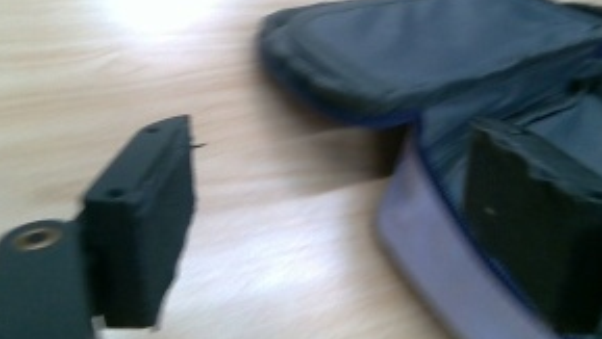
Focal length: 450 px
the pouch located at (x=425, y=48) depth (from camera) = 21.8 cm.
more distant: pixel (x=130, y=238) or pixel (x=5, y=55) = Pixel (x=5, y=55).
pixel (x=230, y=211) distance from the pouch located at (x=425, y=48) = 12.2 cm.
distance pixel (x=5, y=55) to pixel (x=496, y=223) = 19.9 cm.
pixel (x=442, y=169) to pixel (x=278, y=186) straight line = 8.0 cm.
